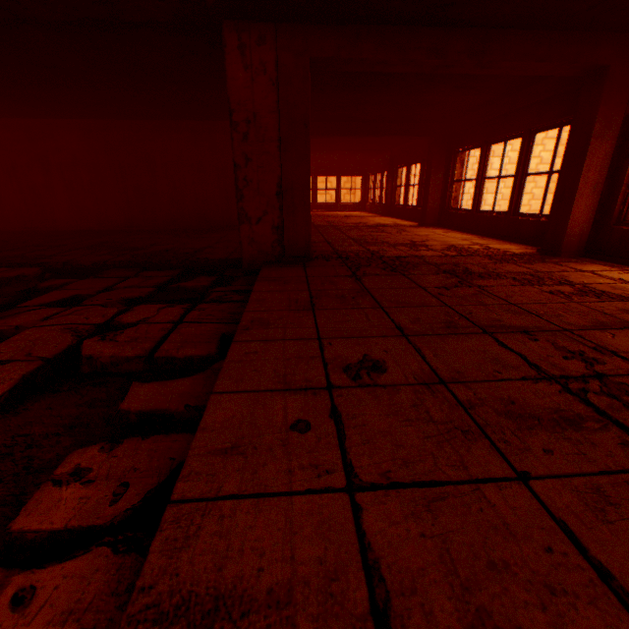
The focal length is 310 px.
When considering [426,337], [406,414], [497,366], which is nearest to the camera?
[406,414]

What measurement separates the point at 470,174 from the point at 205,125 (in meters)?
38.2

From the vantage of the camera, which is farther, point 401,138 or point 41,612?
point 401,138

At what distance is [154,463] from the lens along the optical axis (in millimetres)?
1181

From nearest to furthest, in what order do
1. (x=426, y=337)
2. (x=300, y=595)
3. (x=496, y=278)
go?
1. (x=300, y=595)
2. (x=426, y=337)
3. (x=496, y=278)

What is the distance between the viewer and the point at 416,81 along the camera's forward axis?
5.25 m

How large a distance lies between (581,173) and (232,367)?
5.30m

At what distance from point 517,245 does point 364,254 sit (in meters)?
3.08

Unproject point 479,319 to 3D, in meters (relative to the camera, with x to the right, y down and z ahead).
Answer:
(1.21, 0.04, 2.31)

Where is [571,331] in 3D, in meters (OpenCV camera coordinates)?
(1.72, 0.12, 2.10)

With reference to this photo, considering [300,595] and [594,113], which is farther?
[594,113]

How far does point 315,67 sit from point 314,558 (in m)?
4.75

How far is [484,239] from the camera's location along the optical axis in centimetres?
659

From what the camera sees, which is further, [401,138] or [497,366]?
[401,138]

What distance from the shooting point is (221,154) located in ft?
27.2

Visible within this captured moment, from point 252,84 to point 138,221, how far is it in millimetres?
6564

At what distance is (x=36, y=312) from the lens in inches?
109

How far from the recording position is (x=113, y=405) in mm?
1624

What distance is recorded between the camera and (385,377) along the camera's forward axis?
1.58 m

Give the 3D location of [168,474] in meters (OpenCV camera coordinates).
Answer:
(-0.53, 0.58, 1.13)

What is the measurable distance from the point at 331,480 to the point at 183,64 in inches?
228

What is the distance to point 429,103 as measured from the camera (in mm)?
6531

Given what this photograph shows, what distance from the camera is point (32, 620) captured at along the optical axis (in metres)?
0.74
